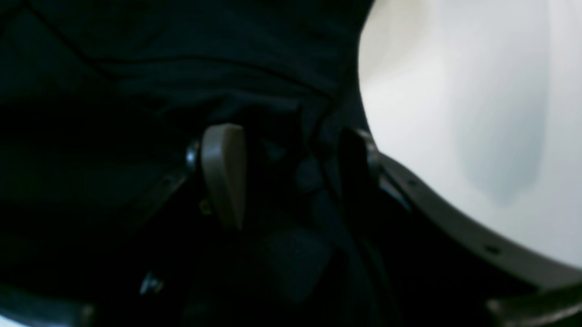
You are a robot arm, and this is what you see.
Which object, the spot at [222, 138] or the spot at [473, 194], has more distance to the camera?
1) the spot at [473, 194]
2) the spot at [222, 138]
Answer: 1)
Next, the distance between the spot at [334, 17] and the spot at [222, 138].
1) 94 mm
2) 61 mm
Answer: 1)
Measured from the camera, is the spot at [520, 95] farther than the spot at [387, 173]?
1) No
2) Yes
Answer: 2)
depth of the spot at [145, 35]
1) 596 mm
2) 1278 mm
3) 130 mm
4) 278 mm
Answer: 3)
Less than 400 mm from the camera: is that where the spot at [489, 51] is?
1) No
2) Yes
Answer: 2)
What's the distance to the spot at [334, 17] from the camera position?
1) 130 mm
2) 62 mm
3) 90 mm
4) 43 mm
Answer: 1)
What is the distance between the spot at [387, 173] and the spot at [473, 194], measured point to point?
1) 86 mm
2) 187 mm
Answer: 1)
